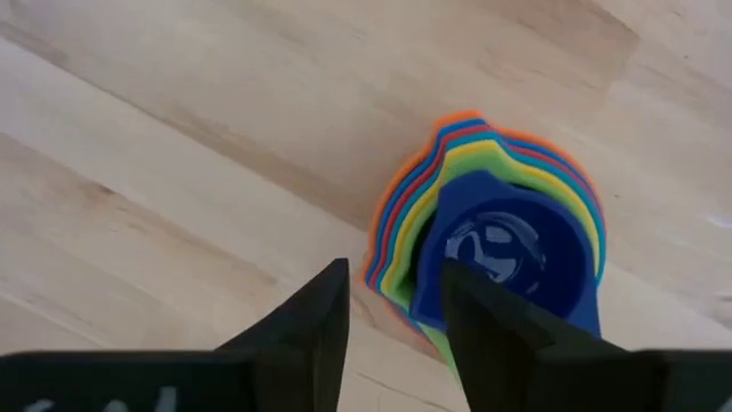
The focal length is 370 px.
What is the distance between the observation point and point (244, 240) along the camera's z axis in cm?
19.8

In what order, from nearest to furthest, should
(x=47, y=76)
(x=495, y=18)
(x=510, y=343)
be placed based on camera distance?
(x=510, y=343) < (x=495, y=18) < (x=47, y=76)

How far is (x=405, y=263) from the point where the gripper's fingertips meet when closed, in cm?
1.4

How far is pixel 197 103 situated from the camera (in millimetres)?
183

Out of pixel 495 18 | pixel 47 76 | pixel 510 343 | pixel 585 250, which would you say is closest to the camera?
pixel 510 343

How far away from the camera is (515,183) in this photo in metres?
0.114

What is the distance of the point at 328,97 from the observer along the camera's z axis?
178 millimetres

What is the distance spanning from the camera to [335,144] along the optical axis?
0.183 meters

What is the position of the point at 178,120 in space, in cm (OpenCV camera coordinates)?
(-9.1, -4.4, 18.6)

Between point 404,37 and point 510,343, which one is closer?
point 510,343

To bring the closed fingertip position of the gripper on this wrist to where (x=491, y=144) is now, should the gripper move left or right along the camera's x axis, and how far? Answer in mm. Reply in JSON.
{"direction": "right", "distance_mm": 29}

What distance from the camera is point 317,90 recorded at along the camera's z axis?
0.177 metres

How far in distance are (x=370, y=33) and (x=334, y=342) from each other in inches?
5.61

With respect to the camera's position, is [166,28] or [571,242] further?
[166,28]

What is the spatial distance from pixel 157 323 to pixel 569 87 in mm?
249

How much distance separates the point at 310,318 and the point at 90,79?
0.191 m

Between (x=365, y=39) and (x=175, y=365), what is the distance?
0.165 metres

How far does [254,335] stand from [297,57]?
5.75 inches

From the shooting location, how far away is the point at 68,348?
0.222m

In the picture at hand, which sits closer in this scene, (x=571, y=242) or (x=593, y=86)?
(x=571, y=242)

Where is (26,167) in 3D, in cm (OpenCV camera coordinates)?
(-18.0, -2.2, 19.8)

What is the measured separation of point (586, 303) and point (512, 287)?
0.023m

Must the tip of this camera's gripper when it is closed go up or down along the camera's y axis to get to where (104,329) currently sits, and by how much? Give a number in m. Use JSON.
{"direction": "down", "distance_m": 0.053}

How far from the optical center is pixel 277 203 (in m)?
0.192

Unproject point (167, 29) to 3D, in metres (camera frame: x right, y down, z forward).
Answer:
(-0.093, -0.085, 0.176)

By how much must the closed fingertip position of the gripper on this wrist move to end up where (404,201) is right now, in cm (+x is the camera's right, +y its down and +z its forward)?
(0.4, -2.0, 1.6)

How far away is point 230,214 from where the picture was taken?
195 millimetres
